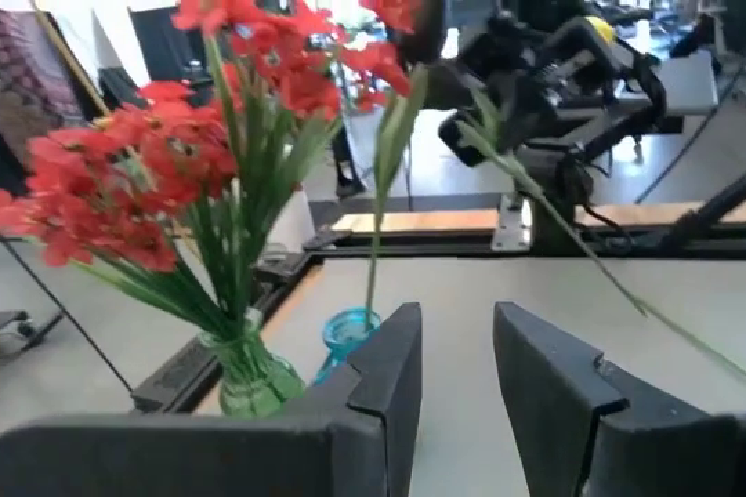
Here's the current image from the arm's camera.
Query: Work out where to send the fingers, relative to themselves, to reach the blue vase at pixel (347, 332). Reply in plain English.
Result: 63 mm to the left, 116 mm down and 201 mm forward to reach the blue vase at pixel (347, 332).
Query: What's the horizontal offset of the green vase at pixel (261, 384) from the tool tip in this view? Tell me briefly.
Result: 137 mm to the left.
Query: By how much should the gripper move forward to bring its tips level with the green vase at pixel (261, 384)? Tell me briefly.
Result: Still 209 mm.
Query: Vertical misalignment, gripper frame, to the green vase at pixel (261, 384): how much and which way? Tell me briefly.
Result: Looks like 170 mm down.
